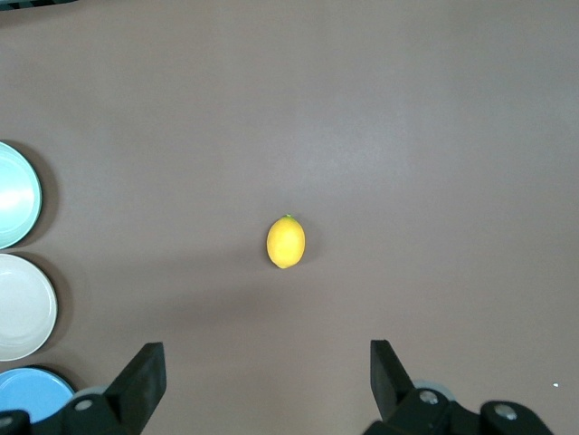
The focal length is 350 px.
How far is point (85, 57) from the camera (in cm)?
61.7
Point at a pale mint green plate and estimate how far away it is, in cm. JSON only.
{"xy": [21, 195], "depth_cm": 63.1}
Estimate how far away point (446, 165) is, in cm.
62.0
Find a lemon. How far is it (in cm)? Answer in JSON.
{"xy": [286, 236], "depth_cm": 58.0}
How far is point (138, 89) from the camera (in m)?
0.619
